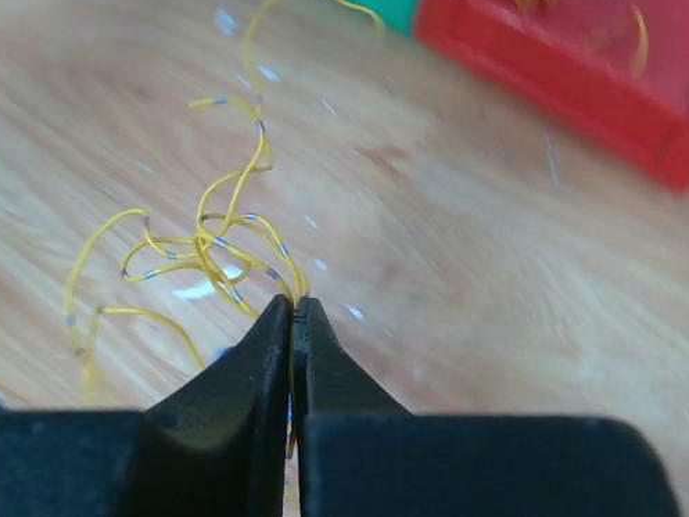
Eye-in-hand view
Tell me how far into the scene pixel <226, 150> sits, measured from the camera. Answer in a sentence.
In camera coordinates, pixel <226, 150> has a depth of 11.3 inches.

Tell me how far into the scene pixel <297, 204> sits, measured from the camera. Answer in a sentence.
In camera coordinates, pixel <297, 204> has a depth of 10.7 inches.

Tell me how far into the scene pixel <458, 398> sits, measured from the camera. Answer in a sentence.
In camera coordinates, pixel <458, 398> has a depth of 9.4 inches.

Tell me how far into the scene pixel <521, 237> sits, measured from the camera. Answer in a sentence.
In camera coordinates, pixel <521, 237> has a depth of 9.6 inches.

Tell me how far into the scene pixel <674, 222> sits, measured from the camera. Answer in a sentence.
In camera coordinates, pixel <674, 222> has a depth of 9.1 inches.

